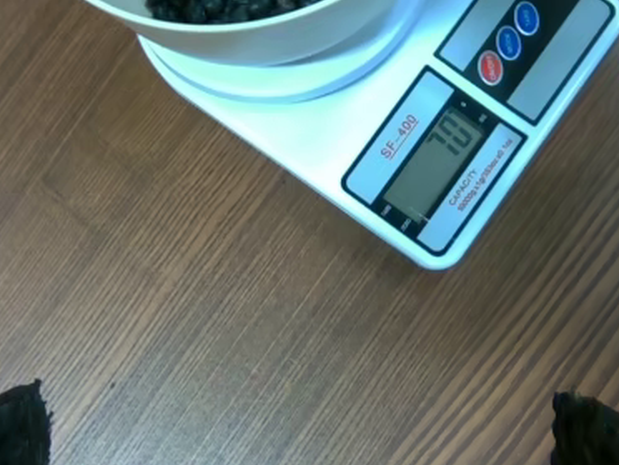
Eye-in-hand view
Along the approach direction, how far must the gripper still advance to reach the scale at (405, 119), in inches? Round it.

7 inches.

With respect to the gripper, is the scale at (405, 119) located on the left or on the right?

Right.

